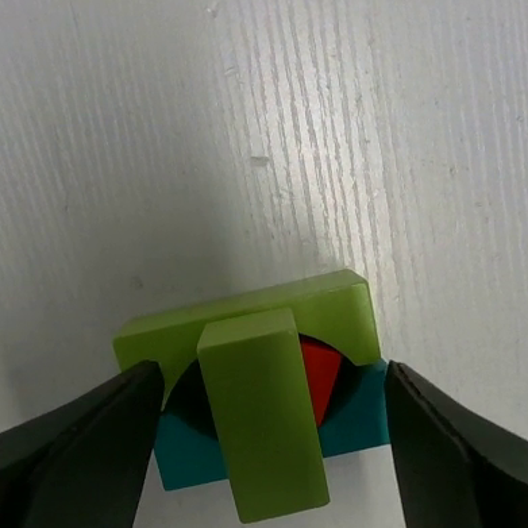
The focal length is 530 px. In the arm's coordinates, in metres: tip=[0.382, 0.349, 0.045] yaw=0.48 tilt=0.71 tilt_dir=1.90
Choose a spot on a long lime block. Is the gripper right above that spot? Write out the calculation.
Long lime block: at (250, 361)
Spot straight below the gripper: (272, 374)
Error right in the picture: about -0.007 m
Error up in the picture: about 0.008 m
Picture right, in the arm's axes = (cos(yaw), sin(yaw)) = (cos(0.48), sin(0.48)) = (0.887, 0.462)
Picture up, in the arm's axes = (-sin(yaw), cos(yaw)) = (-0.462, 0.887)
Move = error right * picture right + error up * picture up = -0.007 * (0.887, 0.462) + 0.008 * (-0.462, 0.887) = (-0.010, 0.004) m
New position = tip + move = (0.382, 0.349) + (-0.010, 0.004) = (0.372, 0.353) m
Distance to move = sqrt((-0.010)^2 + 0.004^2) = 0.011 m
Lined up (within 0.02 m)? 0.011 < 0.02, so yes
